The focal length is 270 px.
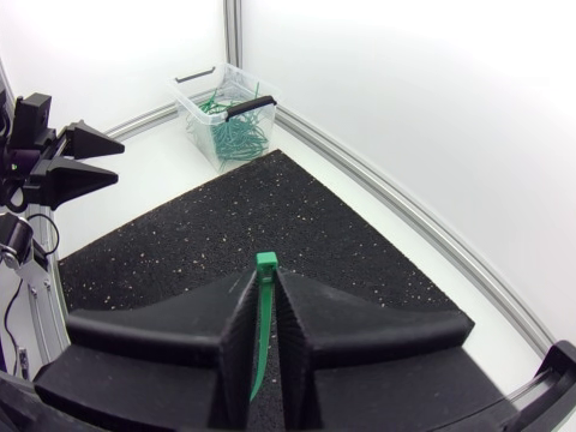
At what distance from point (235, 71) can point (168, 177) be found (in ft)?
1.066

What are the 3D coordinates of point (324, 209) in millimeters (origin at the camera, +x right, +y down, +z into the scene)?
(75, -13, 554)

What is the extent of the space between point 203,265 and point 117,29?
2.157 ft

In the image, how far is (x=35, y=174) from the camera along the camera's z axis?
174 millimetres

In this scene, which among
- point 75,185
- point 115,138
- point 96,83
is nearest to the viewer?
point 75,185

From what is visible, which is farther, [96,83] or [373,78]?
[96,83]

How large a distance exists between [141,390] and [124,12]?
817mm

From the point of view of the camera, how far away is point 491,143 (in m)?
0.364

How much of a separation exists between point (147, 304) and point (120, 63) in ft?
2.113

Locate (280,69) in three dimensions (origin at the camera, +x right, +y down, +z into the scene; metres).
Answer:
(-0.017, -0.417, 0.697)

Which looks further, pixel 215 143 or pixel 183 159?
pixel 183 159

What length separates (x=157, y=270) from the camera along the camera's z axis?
44.1cm

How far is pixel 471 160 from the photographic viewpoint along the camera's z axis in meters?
0.415

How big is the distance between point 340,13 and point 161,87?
22.38 inches

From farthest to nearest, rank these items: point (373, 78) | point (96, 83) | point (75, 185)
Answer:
1. point (96, 83)
2. point (373, 78)
3. point (75, 185)

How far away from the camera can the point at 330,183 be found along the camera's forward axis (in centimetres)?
62.2

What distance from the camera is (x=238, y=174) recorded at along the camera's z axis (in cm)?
60.5

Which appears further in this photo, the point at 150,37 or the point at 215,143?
the point at 150,37

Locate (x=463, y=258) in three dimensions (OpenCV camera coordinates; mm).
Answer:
(361, 91, 471)

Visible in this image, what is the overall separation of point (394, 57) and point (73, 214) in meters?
0.785

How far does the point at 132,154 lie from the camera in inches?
25.87

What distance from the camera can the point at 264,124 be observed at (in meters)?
0.589

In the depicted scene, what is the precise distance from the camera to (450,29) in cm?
30.8
